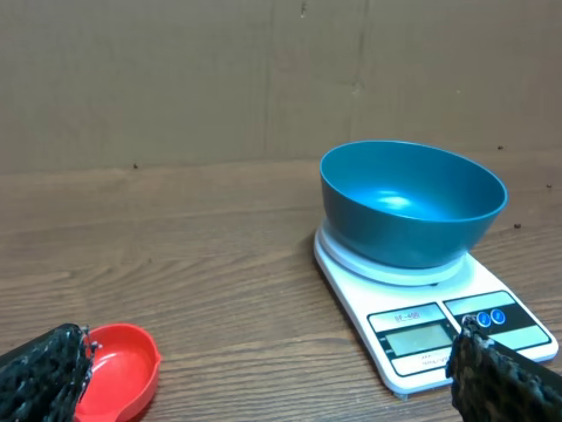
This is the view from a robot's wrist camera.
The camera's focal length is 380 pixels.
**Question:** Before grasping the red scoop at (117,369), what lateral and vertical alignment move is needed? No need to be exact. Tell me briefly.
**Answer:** That's 0.11m to the left and 0.15m down.

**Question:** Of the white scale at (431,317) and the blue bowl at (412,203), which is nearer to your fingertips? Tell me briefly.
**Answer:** Nearer: the white scale

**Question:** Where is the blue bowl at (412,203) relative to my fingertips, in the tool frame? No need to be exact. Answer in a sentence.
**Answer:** The gripper should go 0.15m to the right, 0.10m down and 0.31m forward.

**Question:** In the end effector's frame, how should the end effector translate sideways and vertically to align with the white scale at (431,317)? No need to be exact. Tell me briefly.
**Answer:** Move the gripper 0.13m to the right and 0.14m down.

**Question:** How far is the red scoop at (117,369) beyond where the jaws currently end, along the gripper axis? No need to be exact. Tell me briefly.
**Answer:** It's 0.12m.

